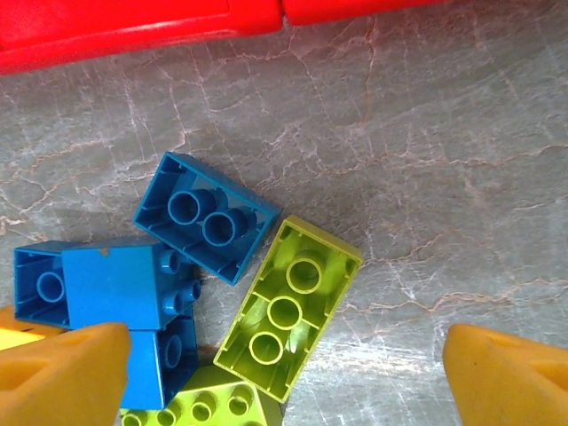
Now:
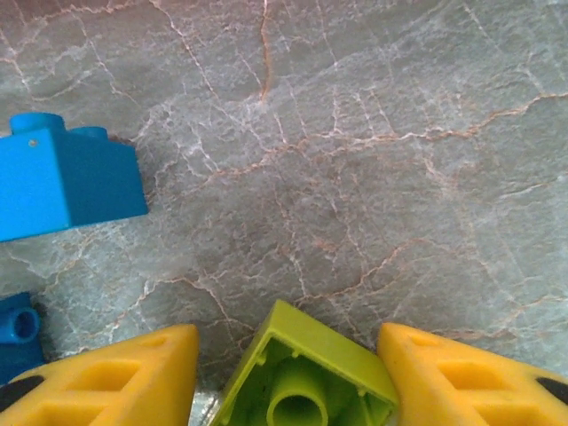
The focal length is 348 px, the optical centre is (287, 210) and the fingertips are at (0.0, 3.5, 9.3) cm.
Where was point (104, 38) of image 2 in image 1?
[261, 76]
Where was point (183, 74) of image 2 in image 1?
[310, 105]
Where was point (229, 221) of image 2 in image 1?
[328, 203]
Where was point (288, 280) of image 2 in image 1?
[362, 246]
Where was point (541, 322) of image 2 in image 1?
[531, 296]
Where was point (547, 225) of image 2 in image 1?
[544, 232]
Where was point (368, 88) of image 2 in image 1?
[433, 127]
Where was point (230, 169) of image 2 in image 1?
[333, 169]
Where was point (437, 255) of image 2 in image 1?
[465, 242]
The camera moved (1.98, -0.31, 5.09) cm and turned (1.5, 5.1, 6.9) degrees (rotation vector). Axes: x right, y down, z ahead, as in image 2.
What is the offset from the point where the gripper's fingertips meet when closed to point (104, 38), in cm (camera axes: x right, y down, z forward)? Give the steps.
In image 1: (261, 76)
Lens distortion: small
Without the rotation = (261, 76) rotated by (-1.5, -5.1, -6.9) degrees = (215, 91)
Disparity in x = 215 - 104 = 111 px
Pixels from centre = 215 - 287 = -72 px
Depth = (focal length * move right - pixels from centre * move ahead) / disparity = (348 * 1.98 - (-72) * 5.09) / 111 = (689.04 - (-366.48)) / 111 = 1055.52 / 111 = 9.5 cm
Right of the camera = (x - centre x) * depth / focal length = (104 - 287) * 9.5 / 348 = -5.0 cm
Down from the camera = (y - centre y) * depth / focal length = (38 - 210) * 9.5 / 348 = -4.7 cm
From the fingertips = (right, down, depth) - fingertips = (-5.0, -4.7, 9.5) - (0.0, 3.5, 9.3) = (-5.0, -8.2, 0.2) cm
Between the fingers? no
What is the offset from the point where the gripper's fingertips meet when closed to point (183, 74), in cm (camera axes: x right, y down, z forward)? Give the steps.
In image 1: (310, 105)
Lens distortion: small
Without the rotation = (310, 105) rotated by (-1.5, -5.1, -6.9) degrees = (267, 115)
Disparity in x = 267 - 183 = 84 px
Pixels from centre = 267 - 287 = -20 px
Depth = (focal length * move right - pixels from centre * move ahead) / disparity = (348 * 1.98 - (-20) * 5.09) / 84 = (689.04 - (-101.8)) / 84 = 790.84 / 84 = 9.4 cm
Right of the camera = (x - centre x) * depth / focal length = (183 - 287) * 9.4 / 348 = -2.8 cm
Down from the camera = (y - centre y) * depth / focal length = (74 - 210) * 9.4 / 348 = -3.7 cm
From the fingertips = (right, down, depth) - fingertips = (-2.8, -3.7, 9.4) - (0.0, 3.5, 9.3) = (-2.8, -7.2, 0.1) cm
Between the fingers? no
